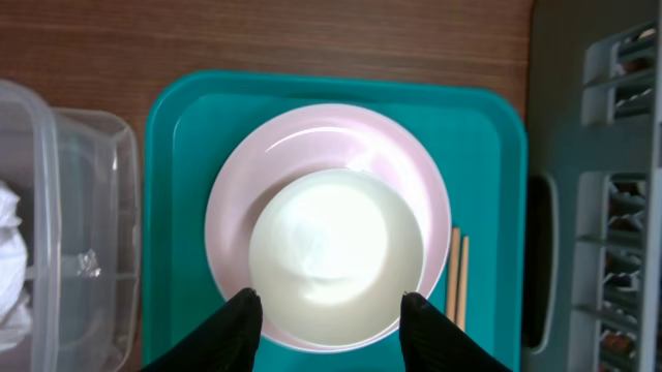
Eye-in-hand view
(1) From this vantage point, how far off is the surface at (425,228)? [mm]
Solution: About 275 mm.
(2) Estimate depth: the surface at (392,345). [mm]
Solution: About 281 mm.
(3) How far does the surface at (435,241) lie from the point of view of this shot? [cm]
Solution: About 27.1 cm.
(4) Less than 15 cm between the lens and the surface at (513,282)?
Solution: No.
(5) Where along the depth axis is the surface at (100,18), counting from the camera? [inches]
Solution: About 9.5 in.
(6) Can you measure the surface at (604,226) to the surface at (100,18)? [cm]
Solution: About 39.3 cm.
